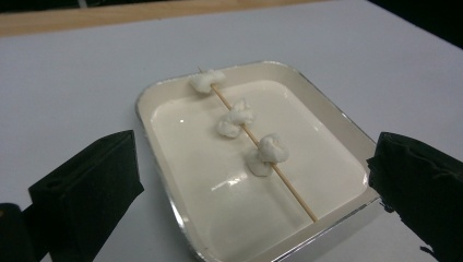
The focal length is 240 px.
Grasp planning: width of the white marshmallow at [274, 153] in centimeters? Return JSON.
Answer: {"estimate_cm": 1.9}
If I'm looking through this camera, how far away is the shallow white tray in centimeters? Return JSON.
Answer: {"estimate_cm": 14.1}
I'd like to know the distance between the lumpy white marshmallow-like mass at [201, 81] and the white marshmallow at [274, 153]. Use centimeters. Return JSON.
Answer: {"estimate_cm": 8.9}
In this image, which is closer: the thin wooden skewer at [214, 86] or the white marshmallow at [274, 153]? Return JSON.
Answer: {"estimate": "white marshmallow"}
